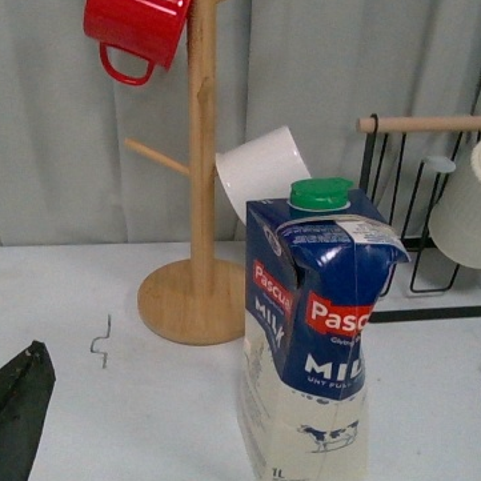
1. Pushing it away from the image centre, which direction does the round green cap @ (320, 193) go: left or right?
Right
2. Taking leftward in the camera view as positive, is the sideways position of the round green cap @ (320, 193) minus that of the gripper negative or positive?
Negative
